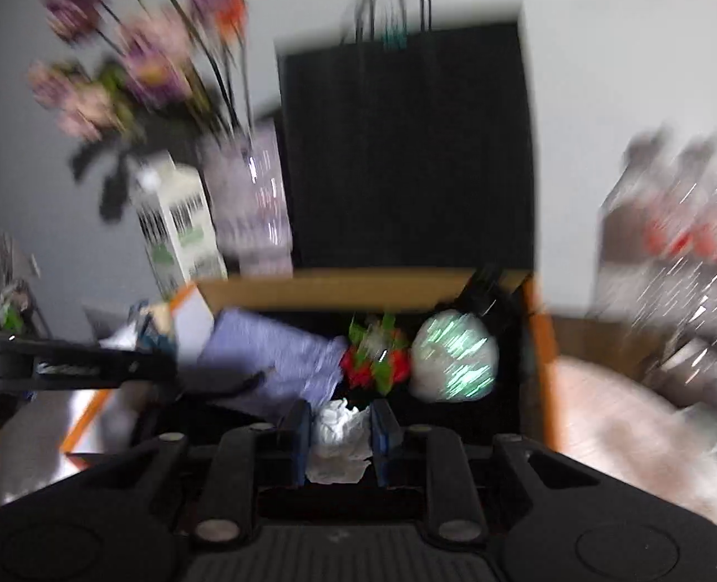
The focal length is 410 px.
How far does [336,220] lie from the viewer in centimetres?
42.9

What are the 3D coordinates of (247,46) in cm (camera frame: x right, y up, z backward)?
(-14.5, 33.0, -46.9)

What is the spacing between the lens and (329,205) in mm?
426

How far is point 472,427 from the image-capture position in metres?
0.267

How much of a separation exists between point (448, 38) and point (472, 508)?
355 mm

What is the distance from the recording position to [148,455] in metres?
0.075

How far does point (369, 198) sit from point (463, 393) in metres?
0.216

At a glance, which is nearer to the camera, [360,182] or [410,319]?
[410,319]

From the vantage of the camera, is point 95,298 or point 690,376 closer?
point 690,376

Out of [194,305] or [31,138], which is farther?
[31,138]

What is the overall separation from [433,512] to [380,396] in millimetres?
243

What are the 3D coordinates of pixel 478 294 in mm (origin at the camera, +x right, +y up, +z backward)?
(95, -2, -316)

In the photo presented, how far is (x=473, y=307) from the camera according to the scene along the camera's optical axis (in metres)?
0.310

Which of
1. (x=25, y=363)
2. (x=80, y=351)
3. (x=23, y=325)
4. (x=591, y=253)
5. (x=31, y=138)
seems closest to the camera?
(x=25, y=363)

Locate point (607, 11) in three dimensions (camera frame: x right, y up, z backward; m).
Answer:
(0.255, 0.287, -0.289)

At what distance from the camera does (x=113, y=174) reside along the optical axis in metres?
0.746

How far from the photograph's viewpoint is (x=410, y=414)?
0.288 metres

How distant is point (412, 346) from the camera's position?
1.005ft

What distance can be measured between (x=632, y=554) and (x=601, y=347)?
435 millimetres

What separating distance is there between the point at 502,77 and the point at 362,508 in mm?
332

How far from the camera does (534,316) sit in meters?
0.281

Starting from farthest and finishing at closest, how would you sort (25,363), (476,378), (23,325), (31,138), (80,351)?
(23,325) > (31,138) > (476,378) > (80,351) > (25,363)

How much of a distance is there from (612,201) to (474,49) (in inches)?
9.15
